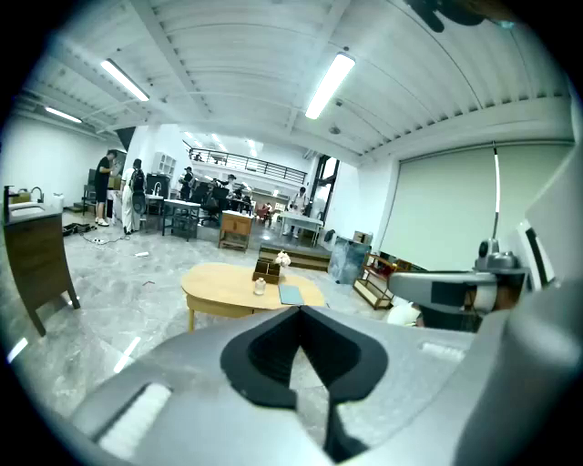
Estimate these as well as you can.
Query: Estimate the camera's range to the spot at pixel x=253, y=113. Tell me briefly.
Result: About 2.06 meters.
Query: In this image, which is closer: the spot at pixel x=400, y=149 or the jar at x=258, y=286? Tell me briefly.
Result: The jar at x=258, y=286 is closer.
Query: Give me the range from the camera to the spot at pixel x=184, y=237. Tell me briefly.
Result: It's roughly 2.48 meters from the lens.
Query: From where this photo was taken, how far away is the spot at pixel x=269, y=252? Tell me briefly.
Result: 2.75 meters, roughly.
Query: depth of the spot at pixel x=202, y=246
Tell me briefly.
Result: That's 2.33 meters.
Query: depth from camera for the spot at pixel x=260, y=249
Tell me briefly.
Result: It's 2.74 meters away.
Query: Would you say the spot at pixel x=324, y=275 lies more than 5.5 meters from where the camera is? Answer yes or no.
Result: no
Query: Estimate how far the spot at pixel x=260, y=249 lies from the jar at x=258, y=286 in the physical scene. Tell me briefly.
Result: About 2.00 meters, straight-line.
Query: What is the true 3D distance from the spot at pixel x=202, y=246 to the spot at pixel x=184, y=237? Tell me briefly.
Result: My estimate is 0.65 meters.
